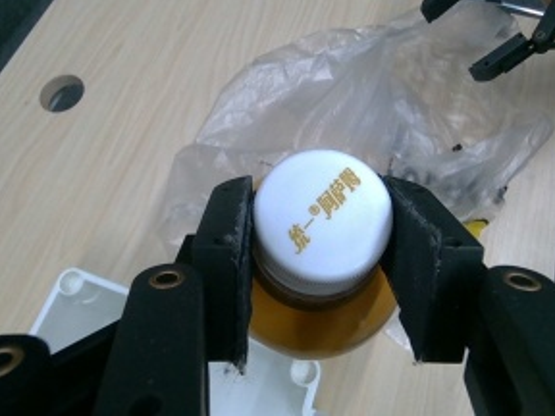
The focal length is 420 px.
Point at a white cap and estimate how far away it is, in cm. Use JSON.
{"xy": [322, 207], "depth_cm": 9.2}
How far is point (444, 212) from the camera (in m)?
0.086
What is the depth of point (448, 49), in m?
0.447
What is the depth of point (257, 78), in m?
0.366
